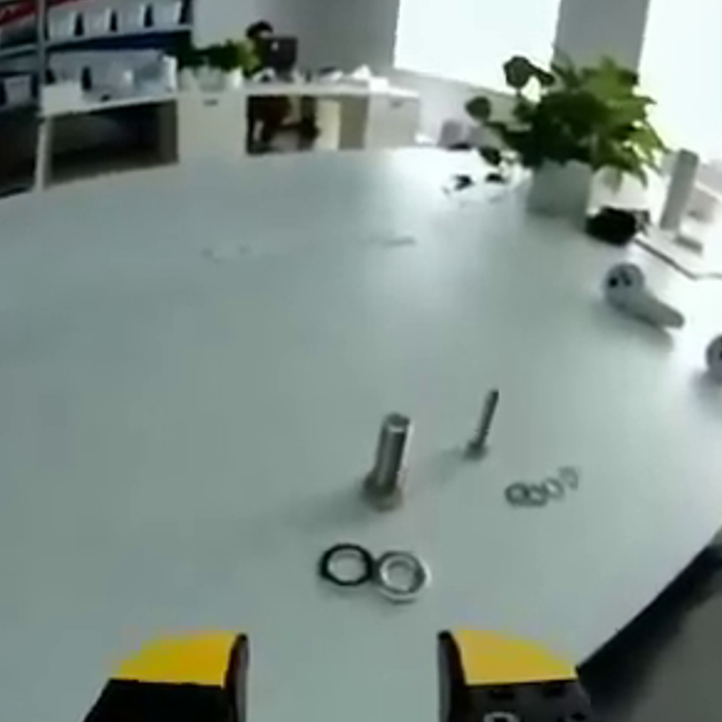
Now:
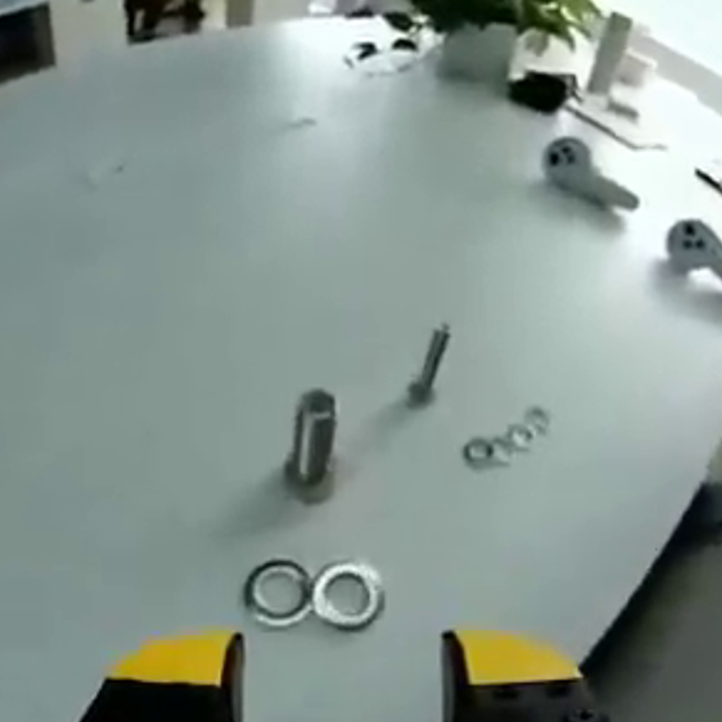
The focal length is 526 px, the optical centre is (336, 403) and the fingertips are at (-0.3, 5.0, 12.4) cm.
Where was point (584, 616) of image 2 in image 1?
[590, 625]
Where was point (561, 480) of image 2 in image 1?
[584, 523]
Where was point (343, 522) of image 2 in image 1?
[404, 526]
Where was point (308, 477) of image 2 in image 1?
[383, 485]
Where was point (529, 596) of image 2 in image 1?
[545, 602]
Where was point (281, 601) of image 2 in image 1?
[349, 574]
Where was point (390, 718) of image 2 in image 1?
[416, 678]
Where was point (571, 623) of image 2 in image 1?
[579, 629]
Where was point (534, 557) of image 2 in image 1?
[553, 574]
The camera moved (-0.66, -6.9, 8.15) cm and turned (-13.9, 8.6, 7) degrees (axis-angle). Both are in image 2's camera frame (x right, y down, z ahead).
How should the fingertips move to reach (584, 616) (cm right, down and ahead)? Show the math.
Match in image 1: (590, 625)
Lens distortion: significant, but it mostly cancels in the depth
Corrected for the turn = (590, 625) rotated by (13.9, -8.6, -7) degrees = (501, 454)
Shift in y = 454 - 616 = -162 px
Pixels from centre = 454 - 403 = 51 px
Depth = (focal length * move down - pixels from centre * move ahead) / shift = (526 * (-6.9) - 51 * 8.15) / (-162) = (-3629.4 - 415.65) / (-162) = -4045.05 / (-162) = 25.0 cm
Right of the camera: about 13.7 cm
Down from the camera: about 11.7 cm
From the fingertips = (right, down, depth) - fingertips = (13.7, 11.7, 25.0) - (-0.3, 5.0, 12.4) = (14.0, 6.7, 12.6) cm
Would closing now pinch that exact spot? no
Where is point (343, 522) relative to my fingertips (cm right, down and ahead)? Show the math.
Match in image 1: (404, 526)
Lens distortion: small
Corrected for the turn = (404, 526) rotated by (13.9, -8.6, -7) degrees = (330, 392)
Shift in y = 392 - 522 = -130 px
Pixels from centre = 392 - 403 = -11 px
Depth = (focal length * move down - pixels from centre * move ahead) / shift = (526 * (-6.9) - (-11) * 8.15) / (-130) = (-3629.4 - (-89.65)) / (-130) = -3539.75 / (-130) = 27.2 cm
Right of the camera = (x - centre x) * depth / focal length = (343 - 336) * 27.2 / 526 = 0.4 cm
Down from the camera = (y - centre y) * depth / focal length = (522 - 403) * 27.2 / 526 = 6.2 cm
From the fingertips = (right, down, depth) - fingertips = (0.4, 6.2, 27.2) - (-0.3, 5.0, 12.4) = (0.7, 1.2, 14.8) cm
Would closing now pinch that exact spot? no
